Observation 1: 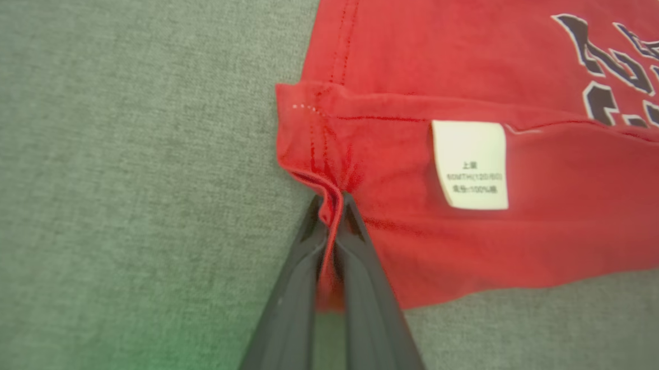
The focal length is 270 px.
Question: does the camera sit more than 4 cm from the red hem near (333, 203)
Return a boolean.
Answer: true

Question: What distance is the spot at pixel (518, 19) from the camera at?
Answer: I'd say 14.1 cm.

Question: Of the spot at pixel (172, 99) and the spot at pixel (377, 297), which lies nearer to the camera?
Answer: Going with the spot at pixel (377, 297).

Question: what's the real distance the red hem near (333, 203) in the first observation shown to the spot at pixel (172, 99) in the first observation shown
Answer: It comes to 6.6 cm.

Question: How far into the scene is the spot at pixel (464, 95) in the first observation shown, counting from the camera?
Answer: Depth: 11.5 cm.

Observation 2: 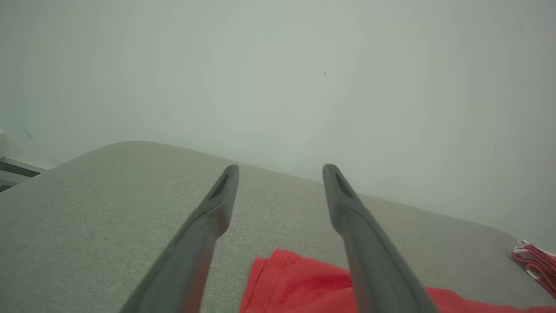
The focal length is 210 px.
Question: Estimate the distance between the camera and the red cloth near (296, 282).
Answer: Roughly 22.0 cm from the viewpoint.

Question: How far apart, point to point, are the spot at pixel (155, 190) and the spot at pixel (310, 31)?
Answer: Around 48.3 cm.

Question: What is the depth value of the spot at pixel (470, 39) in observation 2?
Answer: About 48.6 cm.

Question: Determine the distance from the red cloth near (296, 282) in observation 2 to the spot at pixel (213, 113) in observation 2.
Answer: About 49.5 cm apart.

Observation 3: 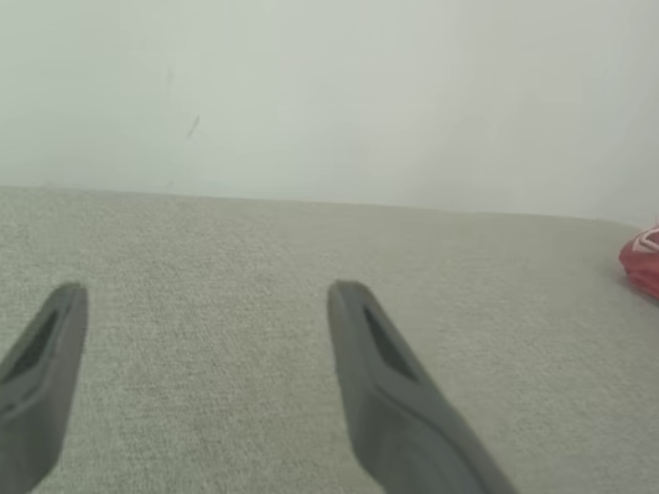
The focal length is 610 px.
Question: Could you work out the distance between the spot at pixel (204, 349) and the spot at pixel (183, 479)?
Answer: Estimated: 6.3 cm.

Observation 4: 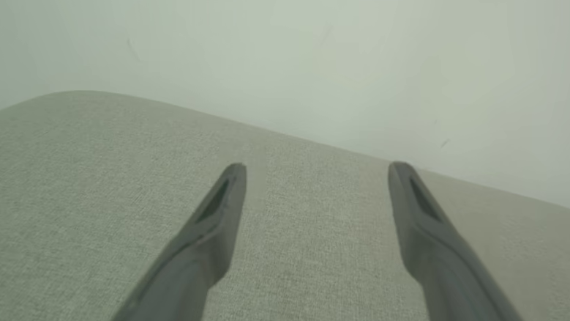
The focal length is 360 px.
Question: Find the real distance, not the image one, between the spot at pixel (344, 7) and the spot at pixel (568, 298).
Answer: 47.8 cm

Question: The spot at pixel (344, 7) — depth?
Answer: It's about 55.0 cm away.

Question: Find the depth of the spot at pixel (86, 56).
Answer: 62.9 cm.

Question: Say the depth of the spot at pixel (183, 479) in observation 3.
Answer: Maybe 17.1 cm.

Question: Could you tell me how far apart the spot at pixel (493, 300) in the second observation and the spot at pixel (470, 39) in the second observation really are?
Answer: roughly 57.1 cm

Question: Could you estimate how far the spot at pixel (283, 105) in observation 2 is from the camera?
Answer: 56.9 cm.

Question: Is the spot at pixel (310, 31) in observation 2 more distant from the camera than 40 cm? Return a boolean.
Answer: true

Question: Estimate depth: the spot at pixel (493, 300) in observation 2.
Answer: Estimated at 27.4 cm.

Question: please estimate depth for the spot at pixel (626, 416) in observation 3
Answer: Close to 28.8 cm.

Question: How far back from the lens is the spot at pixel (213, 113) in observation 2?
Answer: About 58.3 cm from the camera.

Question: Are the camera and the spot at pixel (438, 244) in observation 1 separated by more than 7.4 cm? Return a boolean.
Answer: true

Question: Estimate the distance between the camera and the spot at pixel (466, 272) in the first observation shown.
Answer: Looks like 9.3 cm.

